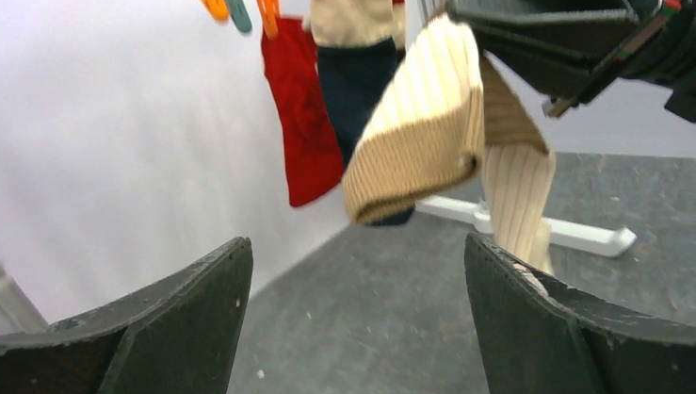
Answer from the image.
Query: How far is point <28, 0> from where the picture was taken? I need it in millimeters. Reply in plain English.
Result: 455 mm, roughly.
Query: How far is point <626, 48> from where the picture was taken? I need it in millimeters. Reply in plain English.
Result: 176 mm, roughly.
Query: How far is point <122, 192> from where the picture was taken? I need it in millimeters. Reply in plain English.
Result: 534 mm, roughly.
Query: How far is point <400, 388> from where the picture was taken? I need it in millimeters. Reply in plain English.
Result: 403 mm, roughly.
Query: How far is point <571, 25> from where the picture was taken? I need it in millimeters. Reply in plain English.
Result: 168 mm, roughly.
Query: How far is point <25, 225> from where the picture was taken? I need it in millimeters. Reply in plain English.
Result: 474 mm, roughly.
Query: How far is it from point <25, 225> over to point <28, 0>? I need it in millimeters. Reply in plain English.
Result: ~250 mm
